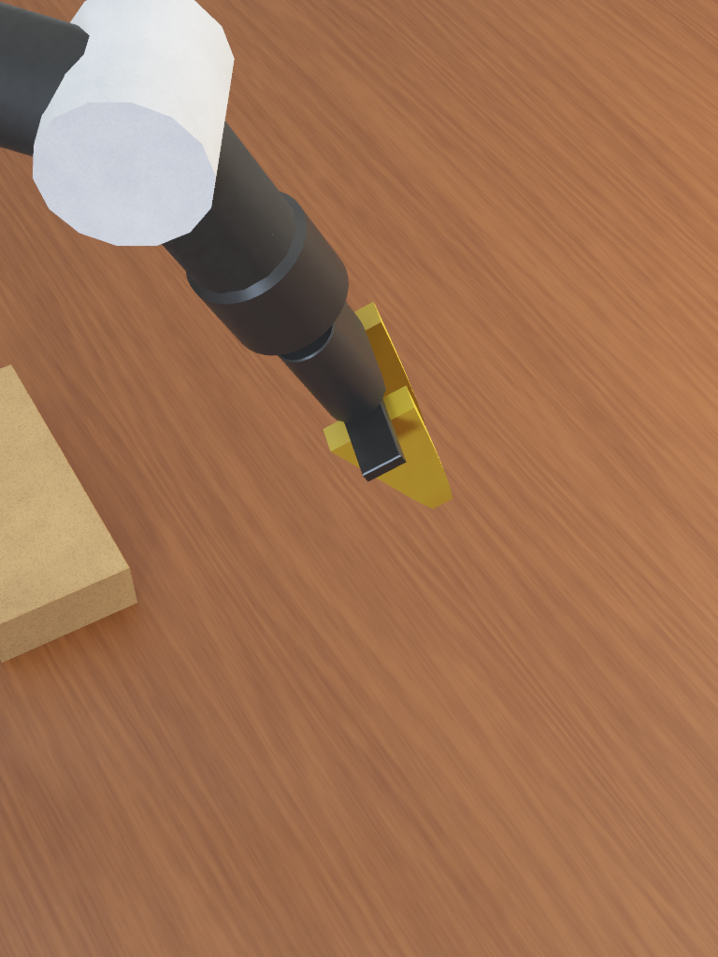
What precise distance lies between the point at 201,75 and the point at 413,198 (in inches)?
29.51

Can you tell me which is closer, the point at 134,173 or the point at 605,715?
the point at 134,173

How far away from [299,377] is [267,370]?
1.722ft

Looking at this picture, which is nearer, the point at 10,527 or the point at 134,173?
the point at 134,173

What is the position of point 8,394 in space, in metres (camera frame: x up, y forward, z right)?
(0.055, 1.061, -0.229)

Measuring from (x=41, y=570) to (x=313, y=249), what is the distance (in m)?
0.458

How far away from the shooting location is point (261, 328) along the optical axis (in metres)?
0.570

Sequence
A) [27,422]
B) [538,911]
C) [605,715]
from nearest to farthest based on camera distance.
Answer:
1. [538,911]
2. [605,715]
3. [27,422]

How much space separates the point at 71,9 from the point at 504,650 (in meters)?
0.764

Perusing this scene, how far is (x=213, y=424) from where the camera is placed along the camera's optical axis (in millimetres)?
1088

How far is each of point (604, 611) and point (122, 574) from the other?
11.43 inches

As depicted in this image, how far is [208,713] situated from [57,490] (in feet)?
0.579

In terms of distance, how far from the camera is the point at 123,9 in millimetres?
500

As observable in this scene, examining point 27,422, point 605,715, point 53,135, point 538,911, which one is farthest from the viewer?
point 27,422

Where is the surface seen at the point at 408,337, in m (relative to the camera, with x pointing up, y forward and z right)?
(0.099, 1.136, 0.034)

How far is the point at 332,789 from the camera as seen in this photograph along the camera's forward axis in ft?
2.965

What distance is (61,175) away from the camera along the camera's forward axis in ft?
1.609

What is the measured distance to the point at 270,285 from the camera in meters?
0.553

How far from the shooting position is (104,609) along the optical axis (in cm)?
98.0

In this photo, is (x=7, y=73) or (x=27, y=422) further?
(x=27, y=422)

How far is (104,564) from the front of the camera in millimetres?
967

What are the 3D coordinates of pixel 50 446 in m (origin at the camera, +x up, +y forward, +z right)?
(0.021, 1.030, -0.196)

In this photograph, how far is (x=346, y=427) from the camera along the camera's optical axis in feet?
2.042
